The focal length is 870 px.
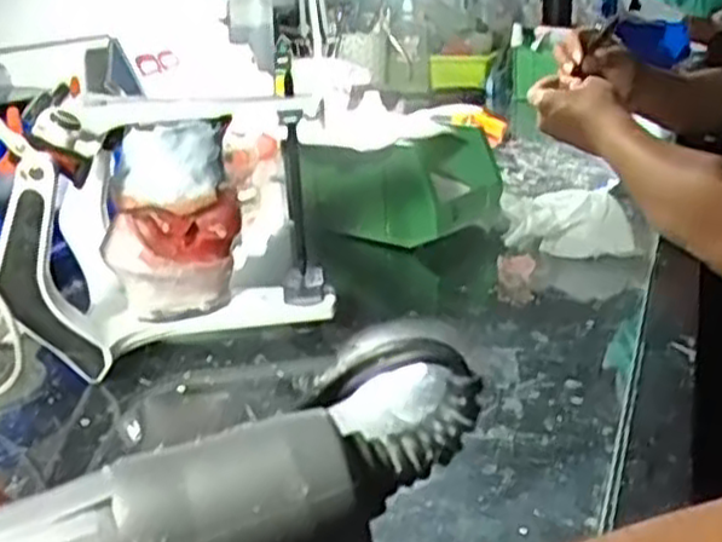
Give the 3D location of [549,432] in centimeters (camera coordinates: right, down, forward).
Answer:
(9.3, 8.0, 42.6)

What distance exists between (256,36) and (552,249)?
2.552 feet

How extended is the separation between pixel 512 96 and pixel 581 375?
3.847 feet

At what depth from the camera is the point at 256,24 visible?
134.0cm

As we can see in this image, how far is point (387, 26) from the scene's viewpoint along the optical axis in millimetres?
1596

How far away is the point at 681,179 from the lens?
0.681m

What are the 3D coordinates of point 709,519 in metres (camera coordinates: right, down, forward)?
(0.105, 0.075, 0.257)

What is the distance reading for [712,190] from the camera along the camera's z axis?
2.120ft

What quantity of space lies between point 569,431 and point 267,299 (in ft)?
0.712

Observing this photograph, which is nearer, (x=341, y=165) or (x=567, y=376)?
(x=567, y=376)

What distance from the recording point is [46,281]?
1.529ft

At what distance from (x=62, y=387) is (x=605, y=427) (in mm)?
301

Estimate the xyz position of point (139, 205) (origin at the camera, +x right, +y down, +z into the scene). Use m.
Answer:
(-0.126, -0.037, 0.501)

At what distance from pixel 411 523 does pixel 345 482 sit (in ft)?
0.802

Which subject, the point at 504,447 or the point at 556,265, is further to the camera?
the point at 556,265

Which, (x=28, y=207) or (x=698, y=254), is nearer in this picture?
(x=28, y=207)

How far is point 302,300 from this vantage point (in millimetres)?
549

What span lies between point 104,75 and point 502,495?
820 millimetres

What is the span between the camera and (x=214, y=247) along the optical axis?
0.528 meters

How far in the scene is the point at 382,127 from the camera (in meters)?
1.141

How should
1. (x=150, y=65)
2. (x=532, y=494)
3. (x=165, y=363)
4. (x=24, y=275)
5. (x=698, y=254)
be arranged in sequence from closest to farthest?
(x=532, y=494)
(x=24, y=275)
(x=165, y=363)
(x=698, y=254)
(x=150, y=65)

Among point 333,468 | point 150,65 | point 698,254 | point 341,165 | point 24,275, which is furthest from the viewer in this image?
point 150,65

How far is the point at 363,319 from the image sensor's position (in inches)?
30.98
